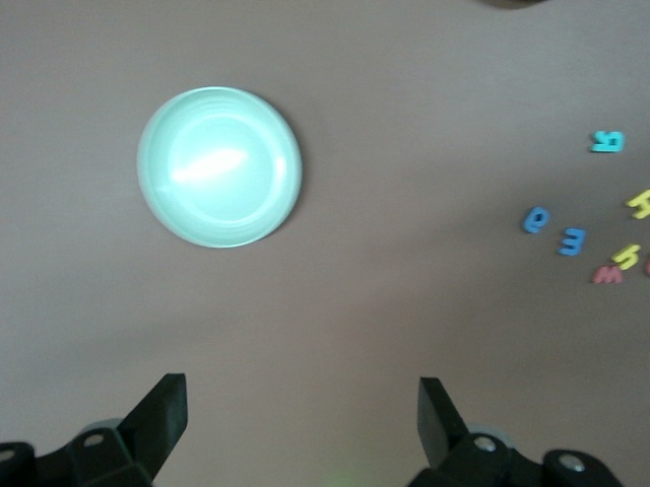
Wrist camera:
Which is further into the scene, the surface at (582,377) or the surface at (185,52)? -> the surface at (582,377)
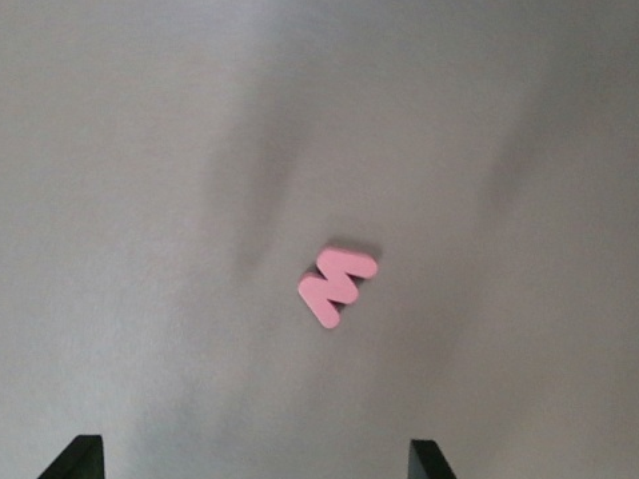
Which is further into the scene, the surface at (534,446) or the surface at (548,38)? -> the surface at (534,446)
